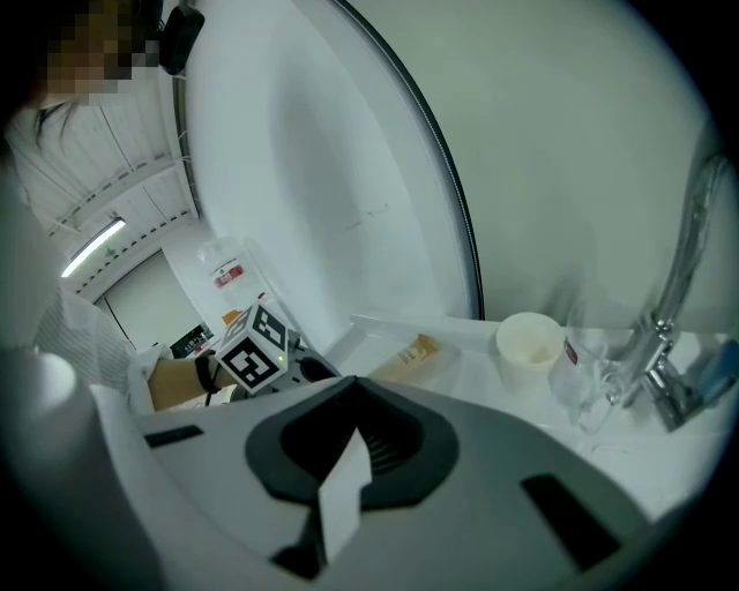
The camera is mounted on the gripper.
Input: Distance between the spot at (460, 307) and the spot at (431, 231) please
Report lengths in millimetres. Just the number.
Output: 168
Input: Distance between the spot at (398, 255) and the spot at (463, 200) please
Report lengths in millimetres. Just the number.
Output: 178
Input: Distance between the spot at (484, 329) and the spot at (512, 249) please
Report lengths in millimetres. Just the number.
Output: 176
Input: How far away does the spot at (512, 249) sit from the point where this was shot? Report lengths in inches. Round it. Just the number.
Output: 10
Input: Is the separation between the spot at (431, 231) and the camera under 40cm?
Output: yes
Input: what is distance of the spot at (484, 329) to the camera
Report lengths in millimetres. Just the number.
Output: 214
